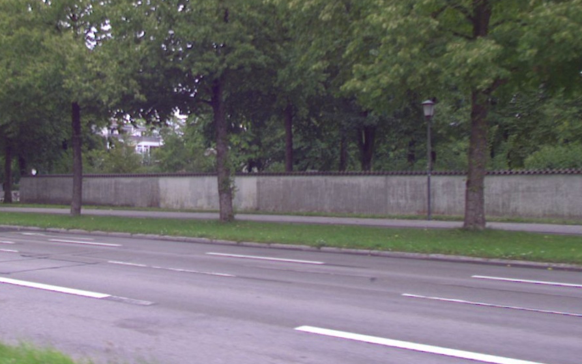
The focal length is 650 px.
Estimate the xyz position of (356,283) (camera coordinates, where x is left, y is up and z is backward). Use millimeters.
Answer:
(-959, -1533, -10500)

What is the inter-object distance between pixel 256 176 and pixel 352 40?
15.4 metres

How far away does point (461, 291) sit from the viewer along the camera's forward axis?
997cm

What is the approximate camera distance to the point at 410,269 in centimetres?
1312

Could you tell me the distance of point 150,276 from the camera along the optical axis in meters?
10.7

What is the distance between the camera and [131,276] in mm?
10572

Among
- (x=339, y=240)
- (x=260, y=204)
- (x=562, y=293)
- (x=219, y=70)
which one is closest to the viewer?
(x=562, y=293)

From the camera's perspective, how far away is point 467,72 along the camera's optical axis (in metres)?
16.3

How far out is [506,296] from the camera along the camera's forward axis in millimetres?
9773

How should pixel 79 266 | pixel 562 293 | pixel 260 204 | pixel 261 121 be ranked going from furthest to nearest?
pixel 261 121 > pixel 260 204 > pixel 79 266 > pixel 562 293

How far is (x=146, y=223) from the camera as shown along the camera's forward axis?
77.6 feet

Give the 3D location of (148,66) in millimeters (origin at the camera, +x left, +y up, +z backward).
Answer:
(4338, 3429, -19324)

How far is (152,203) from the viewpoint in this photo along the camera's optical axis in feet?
125

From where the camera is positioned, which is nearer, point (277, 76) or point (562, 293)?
point (562, 293)

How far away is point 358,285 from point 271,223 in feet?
40.2

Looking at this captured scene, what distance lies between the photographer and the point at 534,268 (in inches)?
564

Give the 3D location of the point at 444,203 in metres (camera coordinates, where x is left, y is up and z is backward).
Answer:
(-6.44, -0.92, -29.93)

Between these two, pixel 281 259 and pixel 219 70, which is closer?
pixel 281 259

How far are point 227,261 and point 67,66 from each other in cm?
1240

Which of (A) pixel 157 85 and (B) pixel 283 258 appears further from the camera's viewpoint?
(A) pixel 157 85

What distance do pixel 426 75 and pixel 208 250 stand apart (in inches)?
261

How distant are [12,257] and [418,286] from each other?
27.3 ft

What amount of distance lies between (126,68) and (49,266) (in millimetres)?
9267
